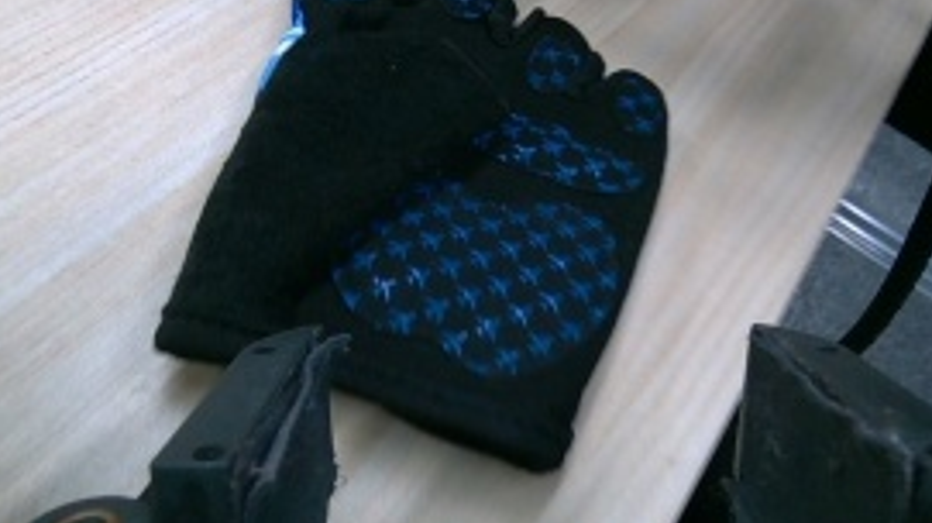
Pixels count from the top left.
Prompt: how wide is the glove seen at (496, 146), more than 3 cm? Yes or no?
Response: Yes.

